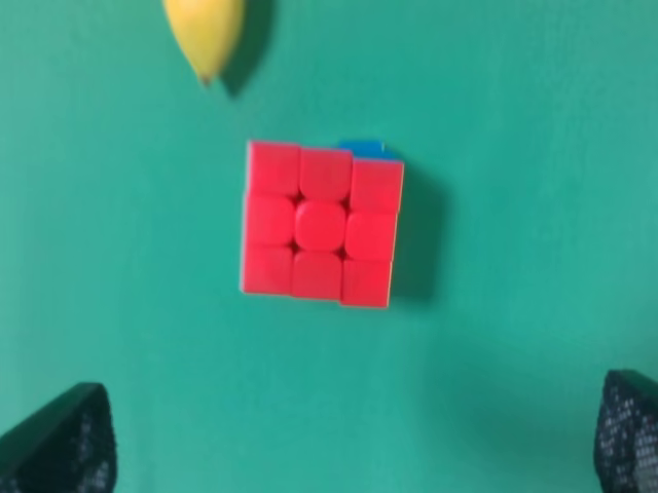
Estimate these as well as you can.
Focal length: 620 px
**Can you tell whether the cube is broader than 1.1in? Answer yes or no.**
Yes

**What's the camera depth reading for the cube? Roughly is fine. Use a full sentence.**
The depth of the cube is 9in.

